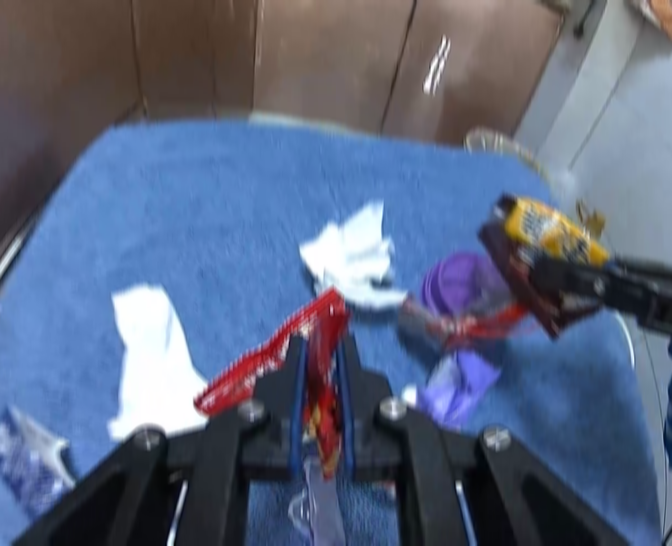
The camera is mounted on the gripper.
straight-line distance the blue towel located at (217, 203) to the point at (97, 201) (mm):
113
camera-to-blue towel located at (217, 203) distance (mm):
259
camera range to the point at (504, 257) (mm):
168
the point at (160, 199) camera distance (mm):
251
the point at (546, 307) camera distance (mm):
154
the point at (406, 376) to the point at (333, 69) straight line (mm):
961
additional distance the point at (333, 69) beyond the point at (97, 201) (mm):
651
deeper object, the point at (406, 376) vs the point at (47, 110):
point at (47, 110)
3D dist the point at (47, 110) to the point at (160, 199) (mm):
210
